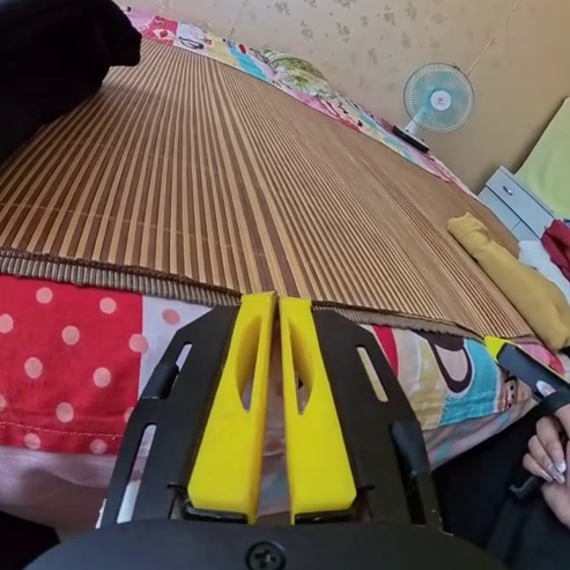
Operator: Is point (331, 211) less than 26cm away from where the picture was taken? Return a boolean.
Robot: false
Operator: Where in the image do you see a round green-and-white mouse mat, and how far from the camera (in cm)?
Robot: not in frame
Operator: Give the pixel coordinates of the mat.
Robot: (207, 201)
Operator: Which is further into the scene, point (128, 32) or point (415, 242)?
Robot: point (415, 242)
